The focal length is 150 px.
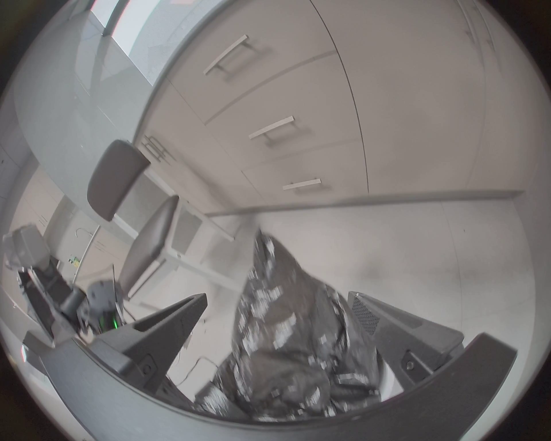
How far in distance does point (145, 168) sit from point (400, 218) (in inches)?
41.27

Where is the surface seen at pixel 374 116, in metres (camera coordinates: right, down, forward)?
(0.238, -0.251, 0.270)

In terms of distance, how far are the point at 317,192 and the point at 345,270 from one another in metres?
0.31

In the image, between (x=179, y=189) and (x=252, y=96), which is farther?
(x=179, y=189)

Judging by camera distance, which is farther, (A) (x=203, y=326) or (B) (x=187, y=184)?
(B) (x=187, y=184)

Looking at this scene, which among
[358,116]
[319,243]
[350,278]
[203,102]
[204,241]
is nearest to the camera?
[358,116]

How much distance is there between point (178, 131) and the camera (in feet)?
1.51

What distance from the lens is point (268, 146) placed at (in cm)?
44.7

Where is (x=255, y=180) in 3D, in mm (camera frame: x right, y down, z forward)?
(-82, -170, 601)

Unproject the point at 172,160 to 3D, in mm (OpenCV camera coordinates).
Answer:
(-519, -306, 623)

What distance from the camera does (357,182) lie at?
1.500 ft

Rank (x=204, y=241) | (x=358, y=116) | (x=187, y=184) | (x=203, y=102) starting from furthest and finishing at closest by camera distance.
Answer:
(x=204, y=241)
(x=187, y=184)
(x=203, y=102)
(x=358, y=116)

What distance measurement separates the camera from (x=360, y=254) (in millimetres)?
486

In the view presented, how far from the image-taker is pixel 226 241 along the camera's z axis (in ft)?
2.96

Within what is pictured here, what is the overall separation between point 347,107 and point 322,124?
0.08 meters

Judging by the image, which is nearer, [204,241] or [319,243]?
[319,243]

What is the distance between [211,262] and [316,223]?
0.66 metres

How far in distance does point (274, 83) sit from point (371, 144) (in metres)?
0.29

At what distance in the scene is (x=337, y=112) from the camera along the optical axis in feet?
0.98

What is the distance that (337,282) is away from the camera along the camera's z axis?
1.543 feet

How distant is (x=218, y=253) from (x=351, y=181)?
0.81 meters

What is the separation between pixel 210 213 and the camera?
1121 millimetres

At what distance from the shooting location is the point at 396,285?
36.4 centimetres
